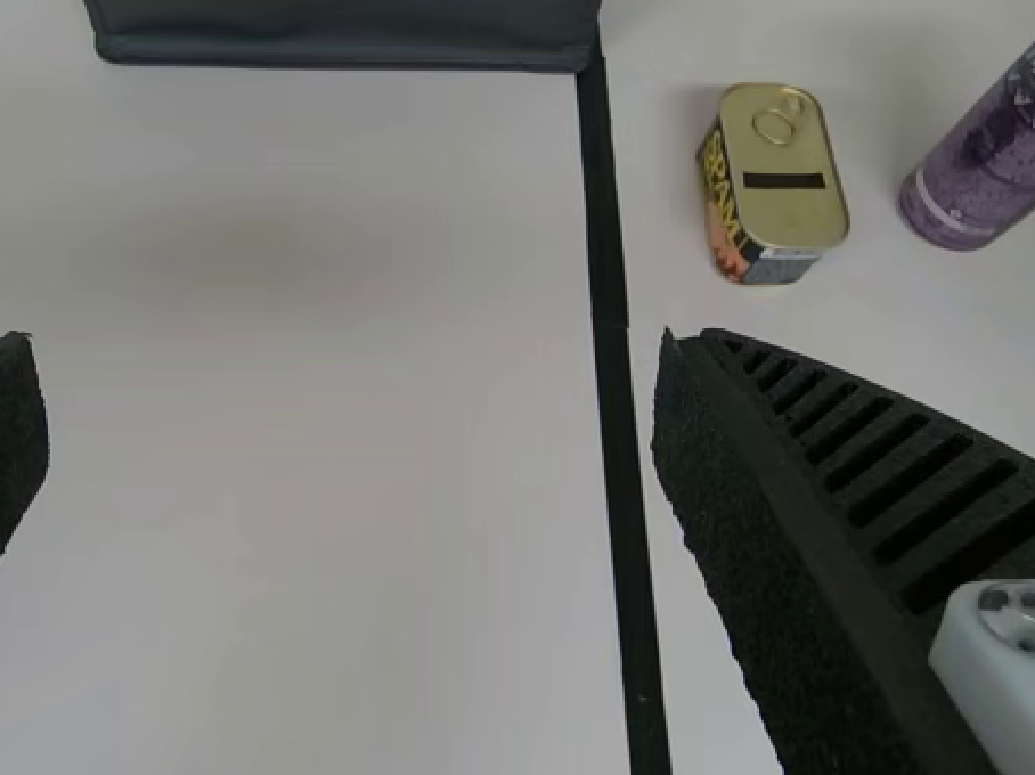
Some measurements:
The camera sees the small can @ column 769, row 174 at a depth of 46 centimeters.
The maximum extent of the small can @ column 769, row 174 is roughly 11 centimeters.
